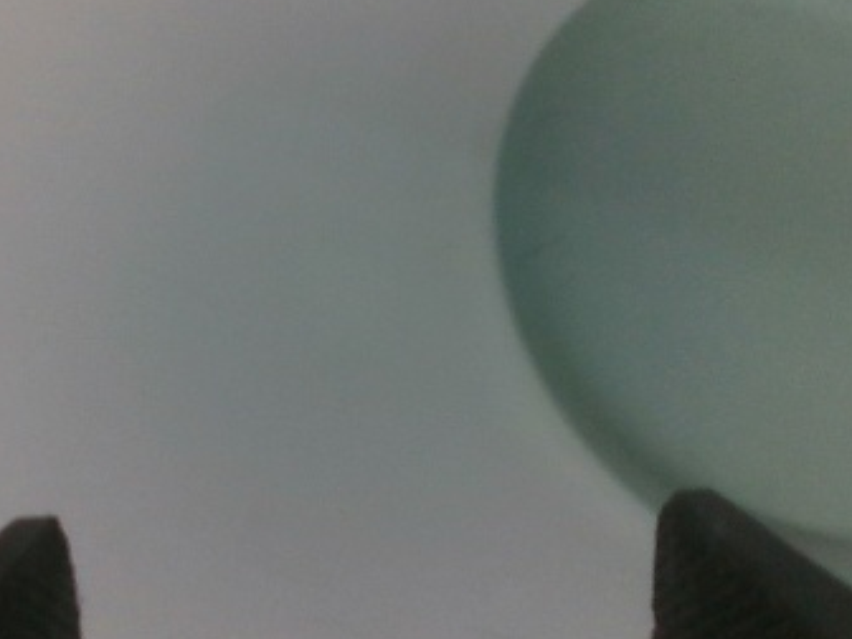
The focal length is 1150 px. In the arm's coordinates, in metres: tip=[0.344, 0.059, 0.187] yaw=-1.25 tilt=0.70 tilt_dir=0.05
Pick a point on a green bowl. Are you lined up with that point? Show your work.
Green bowl: at (817, 254)
Where the gripper would land if it went straight down: (213, 634)
Error right in the image ≈ 0.175 m
Error up in the image ≈ 0.102 m
Image right, in the arm's axes = (cos(yaw), sin(yaw)) = (cos(-1.25), sin(-1.25)) = (0.315, -0.949)
Image up, in the arm's axes = (-sin(yaw), cos(yaw)) = (0.949, 0.315)
Move = error right × image right + error up × image up = 0.175 × (0.315, -0.949) + 0.102 × (0.949, 0.315) = (0.152, -0.134) m
New position = tip + move = (0.344, 0.059) + (0.152, -0.134) = (0.496, -0.075) m
Distance to move = √(0.152² + (-0.134)²) = 0.203 m
Lined up (within 0.02 m)? 0.203 ≥ 0.02, so no
